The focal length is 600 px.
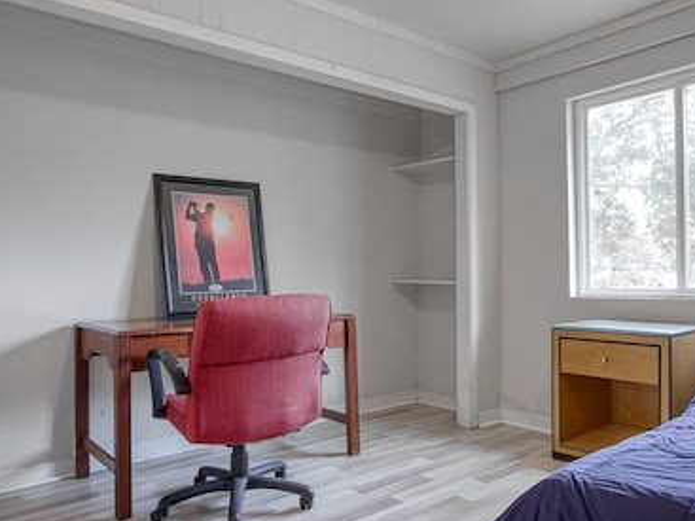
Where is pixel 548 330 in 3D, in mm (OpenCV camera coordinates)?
(1319, 459, 3835)

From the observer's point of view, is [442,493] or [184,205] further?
[184,205]

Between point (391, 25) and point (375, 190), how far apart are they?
4.22 feet

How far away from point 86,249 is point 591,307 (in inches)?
115

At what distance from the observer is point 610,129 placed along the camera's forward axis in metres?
3.64

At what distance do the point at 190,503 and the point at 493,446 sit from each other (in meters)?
1.74

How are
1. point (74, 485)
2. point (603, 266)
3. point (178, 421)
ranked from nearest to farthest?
point (178, 421) < point (74, 485) < point (603, 266)

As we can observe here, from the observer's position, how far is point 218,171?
3.78m

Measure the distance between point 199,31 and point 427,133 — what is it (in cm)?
235

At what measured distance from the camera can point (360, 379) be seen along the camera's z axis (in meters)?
4.33

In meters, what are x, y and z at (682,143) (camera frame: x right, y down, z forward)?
(1.87, -0.65, 3.26)

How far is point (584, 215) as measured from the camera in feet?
12.2

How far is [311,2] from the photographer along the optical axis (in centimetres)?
323

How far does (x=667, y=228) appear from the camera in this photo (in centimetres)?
334

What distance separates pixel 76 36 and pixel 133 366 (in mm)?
1804

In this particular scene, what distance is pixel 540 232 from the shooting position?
387 cm

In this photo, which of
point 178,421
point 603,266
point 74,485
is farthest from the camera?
point 603,266

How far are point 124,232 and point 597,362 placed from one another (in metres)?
2.67

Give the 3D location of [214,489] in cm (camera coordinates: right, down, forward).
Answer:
(-58, 102, 269)

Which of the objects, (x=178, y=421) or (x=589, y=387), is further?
(x=589, y=387)

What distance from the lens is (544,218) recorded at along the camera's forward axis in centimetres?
385

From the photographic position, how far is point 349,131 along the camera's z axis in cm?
441

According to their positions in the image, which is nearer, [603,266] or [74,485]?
[74,485]
